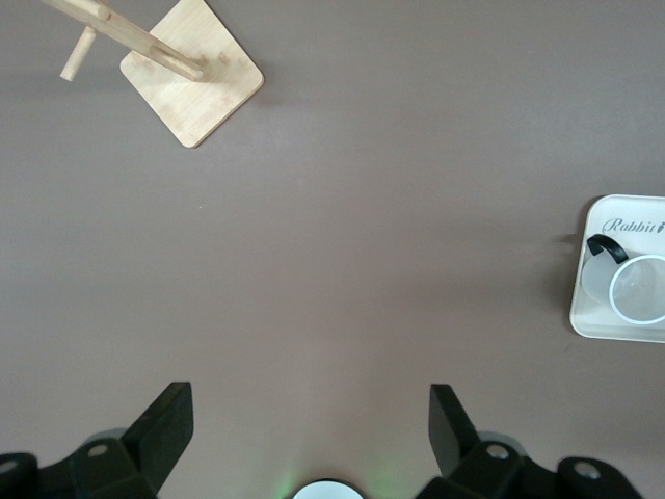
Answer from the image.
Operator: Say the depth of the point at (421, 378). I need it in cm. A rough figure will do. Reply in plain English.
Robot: The distance between the lens and the point at (421, 378) is 67 cm.
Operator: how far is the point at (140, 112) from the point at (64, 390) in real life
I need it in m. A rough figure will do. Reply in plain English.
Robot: The distance from the point at (64, 390) to the point at (140, 112) is 0.51 m.
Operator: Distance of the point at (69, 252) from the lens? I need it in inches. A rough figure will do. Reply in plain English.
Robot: Along the camera's viewing axis, the point at (69, 252) is 26 in out.
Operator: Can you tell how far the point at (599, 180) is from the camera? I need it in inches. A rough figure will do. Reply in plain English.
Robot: In camera coordinates, the point at (599, 180) has a depth of 23 in.
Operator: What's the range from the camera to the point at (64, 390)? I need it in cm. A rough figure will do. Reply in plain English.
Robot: Looking through the camera, the point at (64, 390) is about 72 cm away.
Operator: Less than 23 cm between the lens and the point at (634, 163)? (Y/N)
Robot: N
